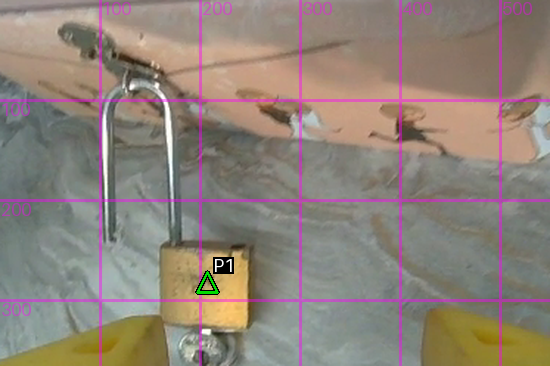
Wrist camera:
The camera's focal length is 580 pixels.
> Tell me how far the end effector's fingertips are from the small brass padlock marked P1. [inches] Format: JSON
{"estimate_in": 3.7}
